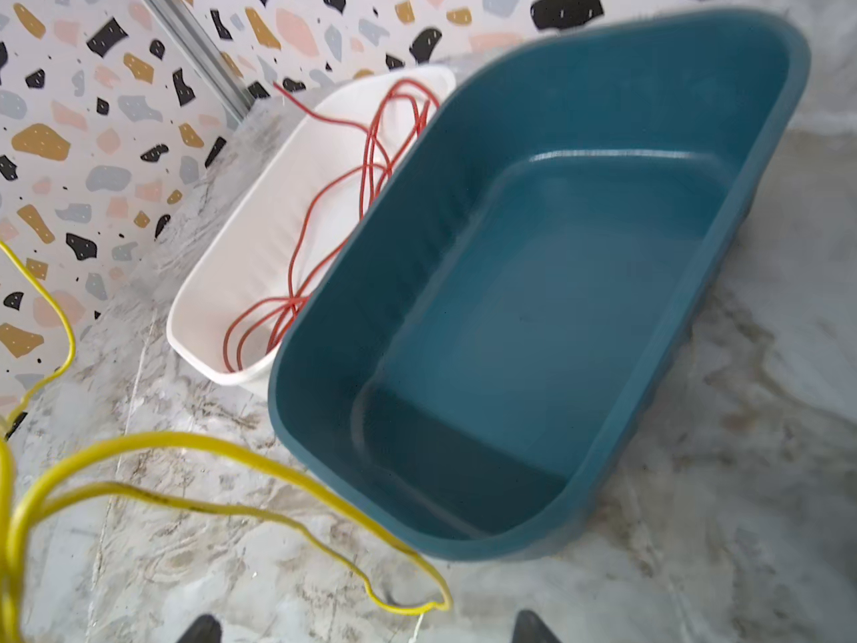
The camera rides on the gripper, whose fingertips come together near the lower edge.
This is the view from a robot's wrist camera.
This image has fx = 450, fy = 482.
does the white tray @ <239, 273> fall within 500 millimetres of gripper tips yes
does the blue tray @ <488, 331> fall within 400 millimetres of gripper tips yes
